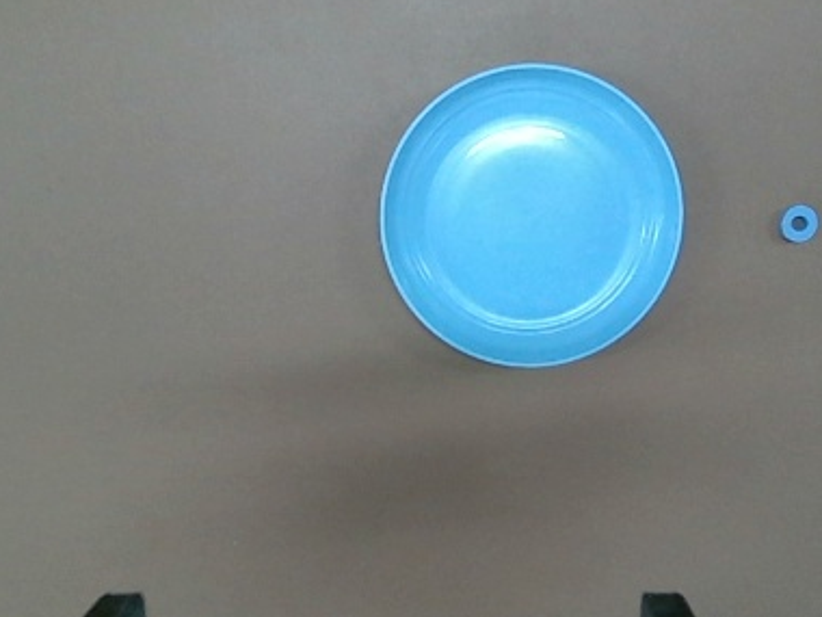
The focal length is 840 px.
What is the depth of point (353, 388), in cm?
59.0
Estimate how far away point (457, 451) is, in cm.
59.6
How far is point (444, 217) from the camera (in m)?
0.565
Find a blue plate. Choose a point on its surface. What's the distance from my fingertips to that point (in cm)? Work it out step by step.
Where the fingertips would meet: pixel (395, 612), depth ≈ 16.4 cm
Blue plate: pixel (533, 215), depth ≈ 56.6 cm
Forward = object depth − fingertip depth = 56.6 − 16.4 = 40.2 cm
Right of the fingertips ≈ 6.8 cm
Down from the fingertips ≈ -11.6 cm
Total distance = √(forward² + right² + down²) = √(40.2² + 6.8² + (-11.6)²) = 42.4 cm
